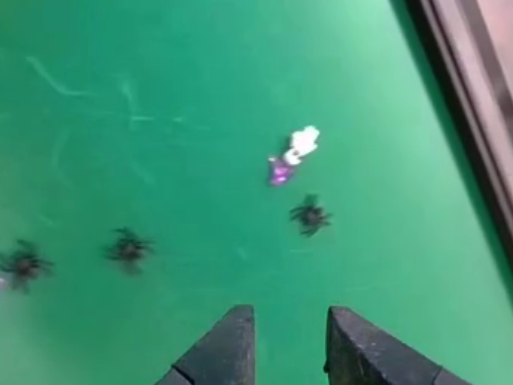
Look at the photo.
- If the black spider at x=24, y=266 slid sideways at a constant speed, which way, left or right, would get it out of the photo later?
- Right.
- Hit the black spider from its right side, as seen in the image: would it move toward the picture's middle?
- No.
